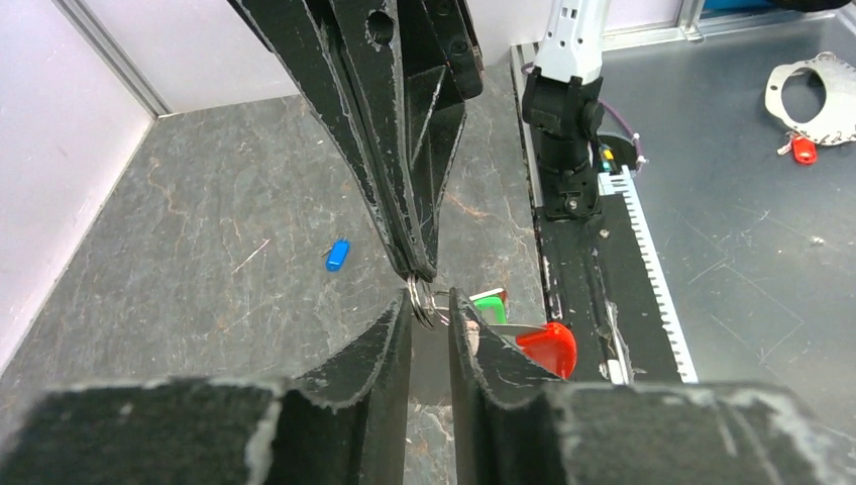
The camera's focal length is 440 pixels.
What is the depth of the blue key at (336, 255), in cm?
59.1
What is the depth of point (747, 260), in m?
0.48
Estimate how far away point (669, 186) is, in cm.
55.2
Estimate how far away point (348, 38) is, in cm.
12.7
